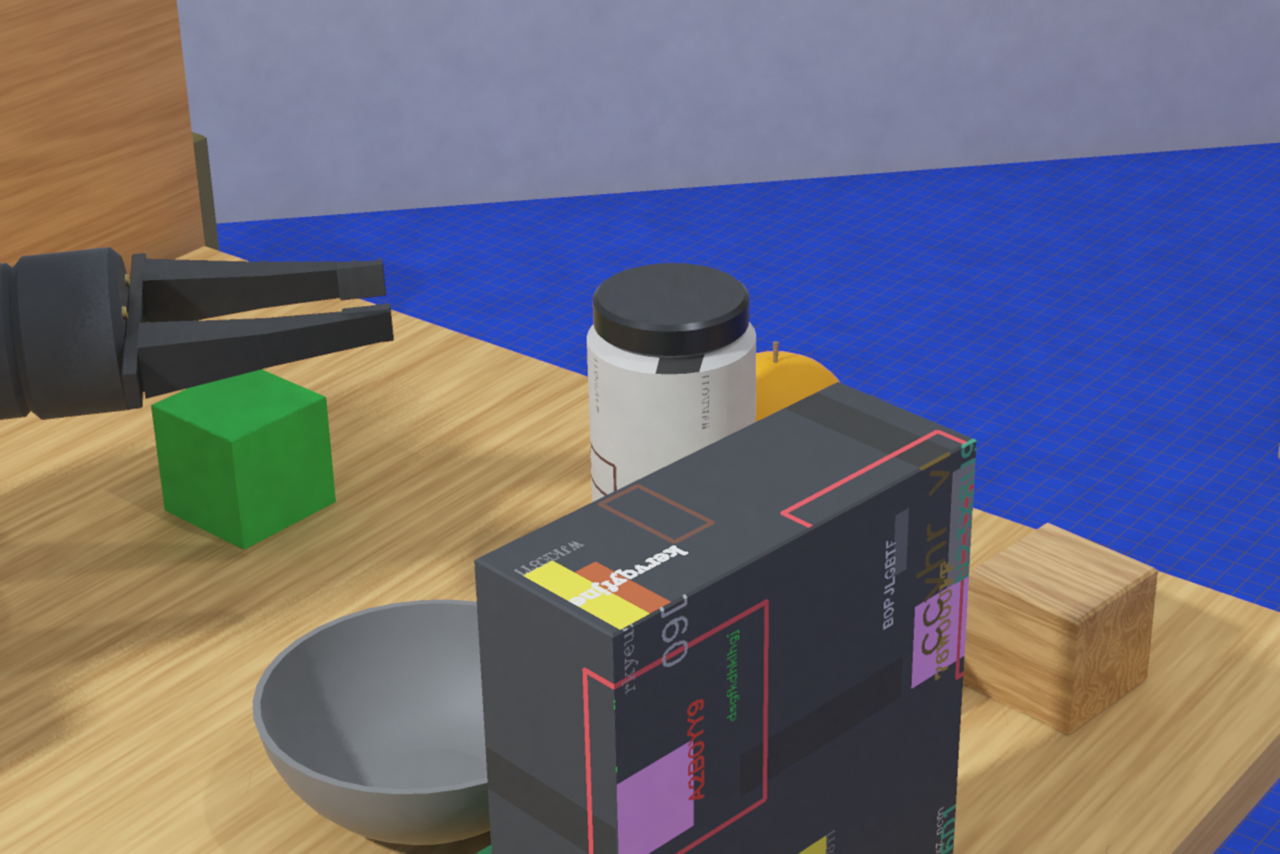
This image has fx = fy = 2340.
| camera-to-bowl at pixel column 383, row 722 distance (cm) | 94.4 |
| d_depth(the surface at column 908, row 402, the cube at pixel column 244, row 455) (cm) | 201.8 |
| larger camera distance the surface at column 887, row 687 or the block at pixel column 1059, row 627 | block at pixel column 1059, row 627 |
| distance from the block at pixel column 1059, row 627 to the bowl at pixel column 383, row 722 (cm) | 27.3 |
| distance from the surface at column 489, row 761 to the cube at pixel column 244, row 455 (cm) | 37.7 |
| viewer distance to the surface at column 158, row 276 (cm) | 94.6 |
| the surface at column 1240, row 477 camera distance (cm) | 289.3 |
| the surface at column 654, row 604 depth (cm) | 66.8 |
